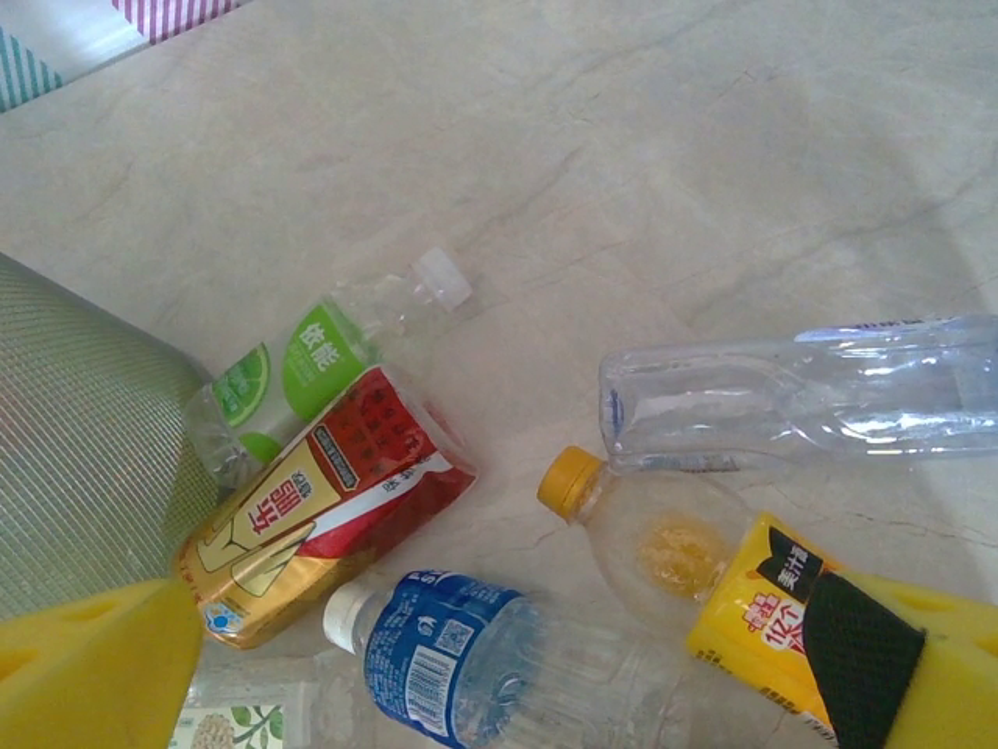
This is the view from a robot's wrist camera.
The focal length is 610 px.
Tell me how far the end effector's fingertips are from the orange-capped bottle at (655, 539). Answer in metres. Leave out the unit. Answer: 0.157
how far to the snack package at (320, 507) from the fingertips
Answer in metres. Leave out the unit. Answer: 0.188
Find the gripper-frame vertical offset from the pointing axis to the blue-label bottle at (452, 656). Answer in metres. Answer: down: 0.121
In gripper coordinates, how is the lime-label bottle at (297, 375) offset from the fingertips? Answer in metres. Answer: left: 0.098, down: 0.059, forward: 0.200
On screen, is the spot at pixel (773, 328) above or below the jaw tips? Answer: above
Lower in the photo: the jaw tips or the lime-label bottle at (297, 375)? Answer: the jaw tips
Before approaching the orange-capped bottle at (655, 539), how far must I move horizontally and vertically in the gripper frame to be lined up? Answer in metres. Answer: right: 0.061, down: 0.087
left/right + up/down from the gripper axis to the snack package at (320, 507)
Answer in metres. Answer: left: 0.076, down: 0.095
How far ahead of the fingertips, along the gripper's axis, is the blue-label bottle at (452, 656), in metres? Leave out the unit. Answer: 0.090
